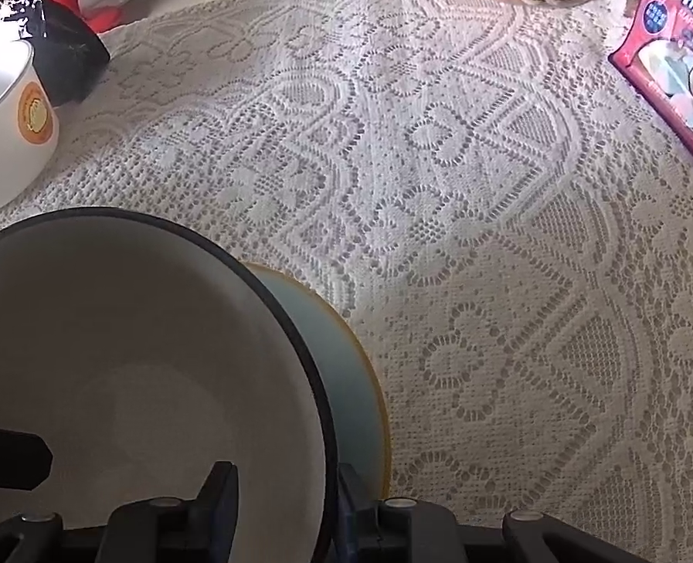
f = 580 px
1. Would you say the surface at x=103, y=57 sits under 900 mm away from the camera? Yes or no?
yes
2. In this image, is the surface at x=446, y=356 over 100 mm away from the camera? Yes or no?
yes
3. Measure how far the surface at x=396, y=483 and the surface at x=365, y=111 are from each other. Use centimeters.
22.9 cm
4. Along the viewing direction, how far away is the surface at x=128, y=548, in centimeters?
7.2 cm
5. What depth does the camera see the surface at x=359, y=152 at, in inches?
13.0 in
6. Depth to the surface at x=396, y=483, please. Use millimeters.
220 mm
